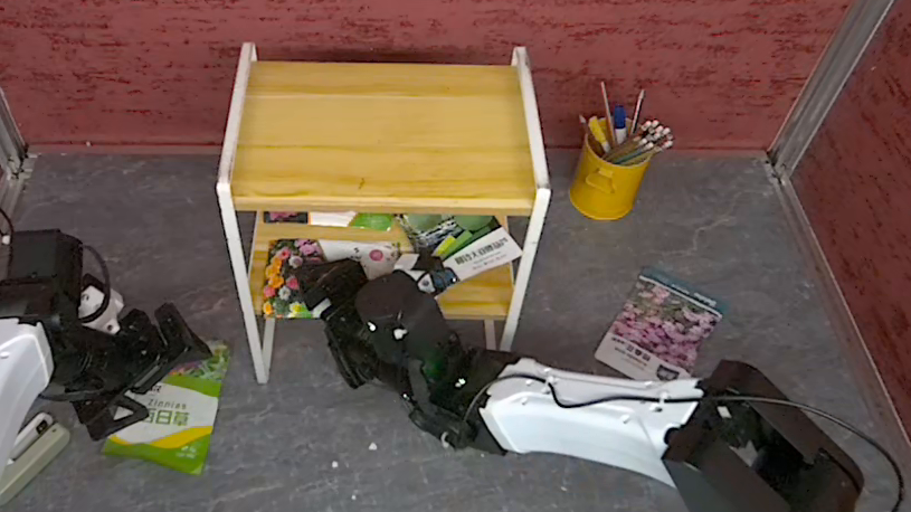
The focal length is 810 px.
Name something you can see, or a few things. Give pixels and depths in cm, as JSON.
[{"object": "yellow pen cup", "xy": [609, 179], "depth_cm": 108.8}]
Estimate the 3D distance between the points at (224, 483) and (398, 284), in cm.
36.4
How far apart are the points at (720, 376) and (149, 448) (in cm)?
64.1
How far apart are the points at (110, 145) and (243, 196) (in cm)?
59.5
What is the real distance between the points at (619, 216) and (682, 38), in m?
0.257
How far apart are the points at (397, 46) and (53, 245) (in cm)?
58.6
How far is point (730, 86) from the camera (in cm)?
118.1
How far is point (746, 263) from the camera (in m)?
1.118
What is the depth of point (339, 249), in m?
0.914
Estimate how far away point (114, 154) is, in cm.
122.6
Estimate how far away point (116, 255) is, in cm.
111.0
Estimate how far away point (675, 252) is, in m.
1.127
